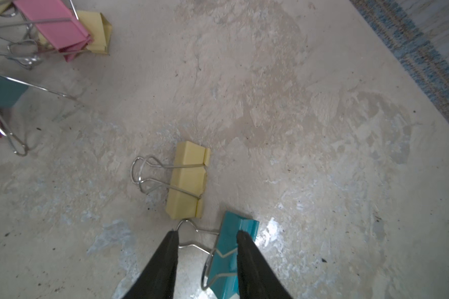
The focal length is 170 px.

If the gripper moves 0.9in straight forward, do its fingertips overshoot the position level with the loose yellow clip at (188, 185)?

no

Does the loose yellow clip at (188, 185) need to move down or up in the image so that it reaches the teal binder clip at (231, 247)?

down

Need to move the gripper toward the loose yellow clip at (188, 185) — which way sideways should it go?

left

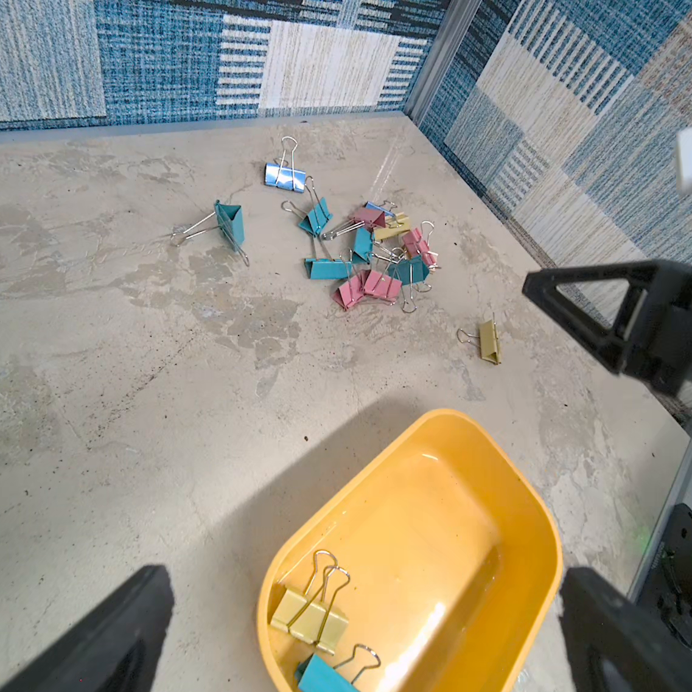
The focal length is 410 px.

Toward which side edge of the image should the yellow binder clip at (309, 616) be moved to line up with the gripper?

right

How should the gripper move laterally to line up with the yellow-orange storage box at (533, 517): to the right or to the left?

right

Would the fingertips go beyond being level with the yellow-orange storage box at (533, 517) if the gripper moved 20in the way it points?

yes

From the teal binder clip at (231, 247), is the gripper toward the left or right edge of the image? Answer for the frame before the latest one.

left

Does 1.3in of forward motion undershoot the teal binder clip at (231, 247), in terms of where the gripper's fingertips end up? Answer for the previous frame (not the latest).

no

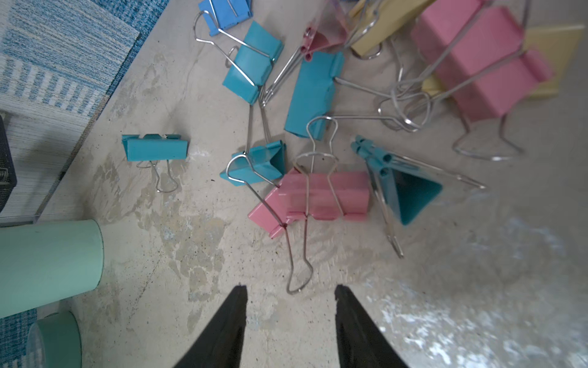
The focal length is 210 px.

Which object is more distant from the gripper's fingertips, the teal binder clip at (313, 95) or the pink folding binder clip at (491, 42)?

the pink folding binder clip

